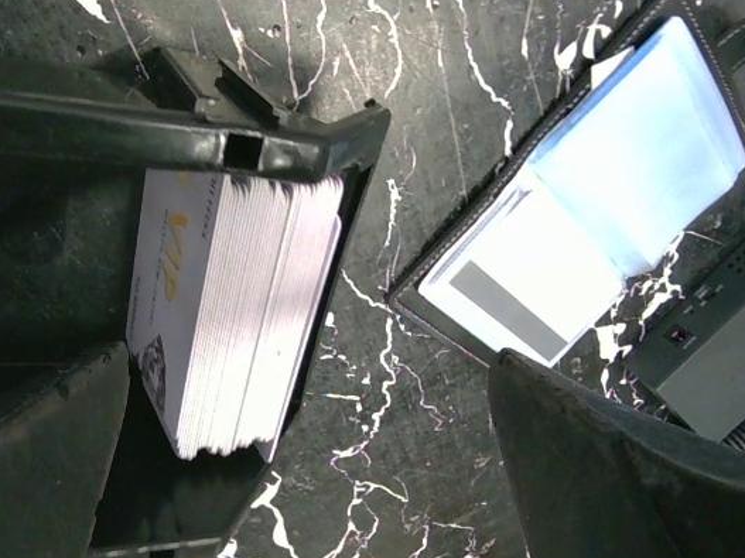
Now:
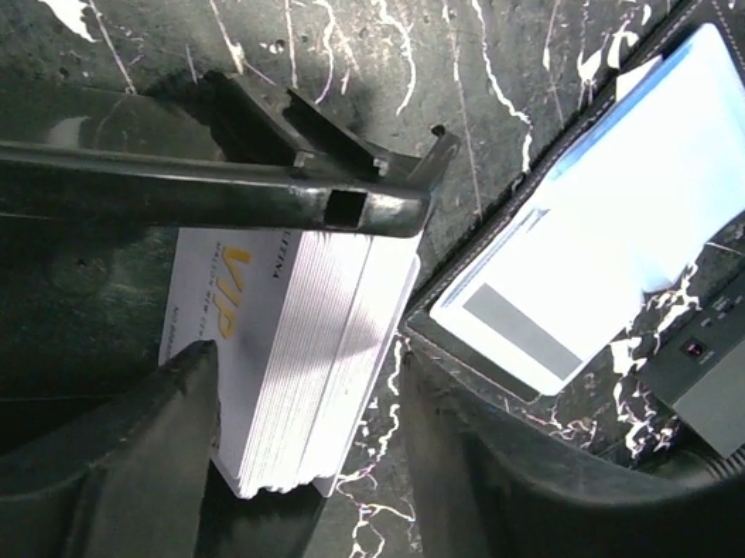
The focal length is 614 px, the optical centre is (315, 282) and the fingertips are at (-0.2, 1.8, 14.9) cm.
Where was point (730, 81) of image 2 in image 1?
[699, 72]
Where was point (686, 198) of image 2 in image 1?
[661, 183]
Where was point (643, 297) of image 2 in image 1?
[626, 282]
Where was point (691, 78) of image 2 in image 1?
[661, 68]
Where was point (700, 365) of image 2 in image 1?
[683, 350]
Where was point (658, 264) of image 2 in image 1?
[634, 245]
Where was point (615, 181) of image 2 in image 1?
[592, 165]
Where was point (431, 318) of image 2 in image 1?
[420, 294]
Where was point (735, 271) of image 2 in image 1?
[716, 261]
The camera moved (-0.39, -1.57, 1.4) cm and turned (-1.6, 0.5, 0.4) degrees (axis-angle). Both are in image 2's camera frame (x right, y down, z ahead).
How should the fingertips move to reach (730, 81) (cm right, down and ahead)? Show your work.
Same point in image 1: (699, 72)
Lens distortion: small
Without the rotation = (699, 72) rotated by (1.6, -0.5, -0.4) degrees = (694, 51)
Shift in x = 694 - 730 = -36 px
Pixels from centre = 694 - 315 = 379 px
Depth = (focal length × move right - pixels from centre × move ahead) / shift = (614 × (-0.39) - 379 × 1.4) / (-36) = (-239.46 - 530.6) / (-36) = -770.06 / (-36) = 21.4 cm
Right of the camera ≈ 14.7 cm
Down from the camera ≈ -7.1 cm
From the fingertips = (right, down, depth) - fingertips = (14.7, -7.1, 21.4) - (-0.2, 1.8, 14.9) = (14.9, -8.9, 6.5) cm
Between the fingers? no
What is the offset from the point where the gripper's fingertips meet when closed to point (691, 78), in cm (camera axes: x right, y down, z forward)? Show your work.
Same point in image 1: (661, 68)
Lens distortion: small
Without the rotation = (661, 68) rotated by (1.6, -0.5, -0.4) degrees = (656, 47)
Shift in x = 656 - 691 = -35 px
Pixels from centre = 656 - 315 = 341 px
Depth = (focal length × move right - pixels from centre × move ahead) / shift = (614 × (-0.39) - 341 × 1.4) / (-35) = (-239.46 - 477.4) / (-35) = -716.86 / (-35) = 20.5 cm
Right of the camera ≈ 12.8 cm
Down from the camera ≈ -6.9 cm
From the fingertips = (right, down, depth) - fingertips = (12.8, -6.9, 20.5) - (-0.2, 1.8, 14.9) = (13.0, -8.7, 5.6) cm
Between the fingers? no
